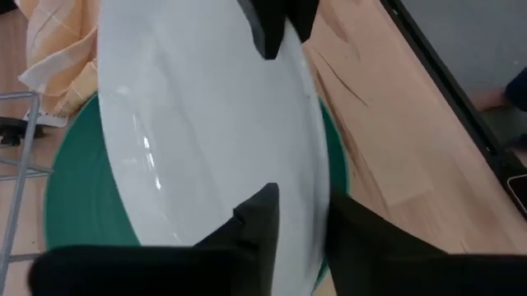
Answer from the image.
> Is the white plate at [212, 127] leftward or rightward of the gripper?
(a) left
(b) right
a
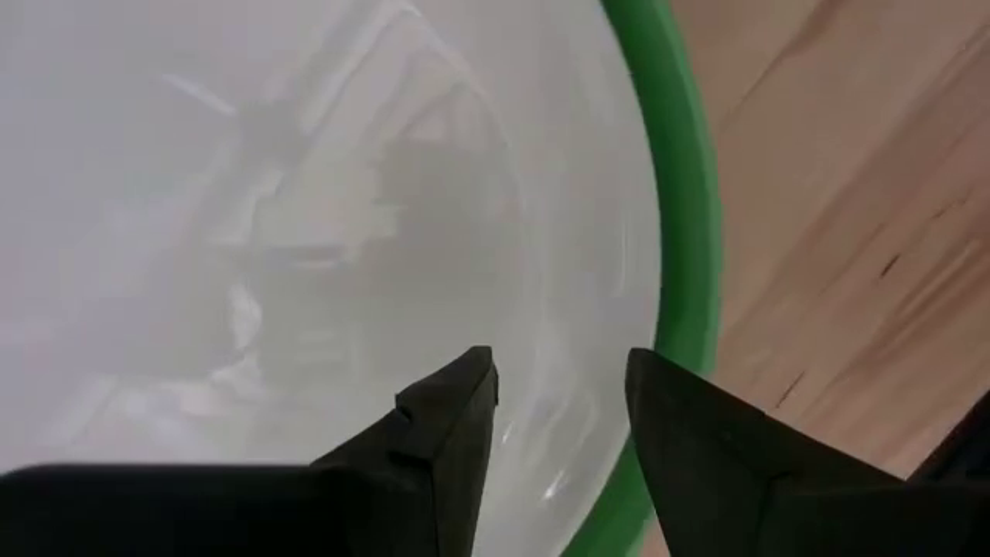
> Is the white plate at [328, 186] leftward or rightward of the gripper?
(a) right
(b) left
b
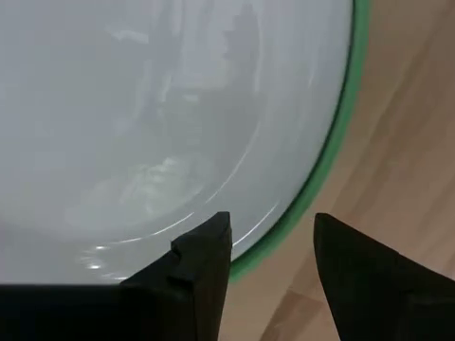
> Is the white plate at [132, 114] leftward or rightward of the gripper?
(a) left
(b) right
a
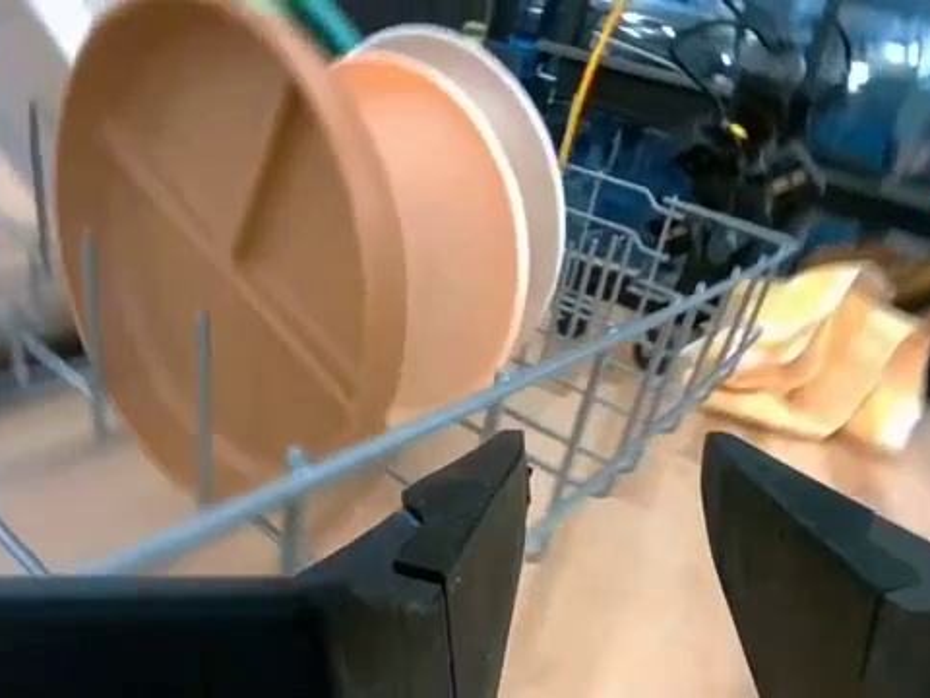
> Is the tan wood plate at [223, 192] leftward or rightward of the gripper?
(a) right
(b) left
b
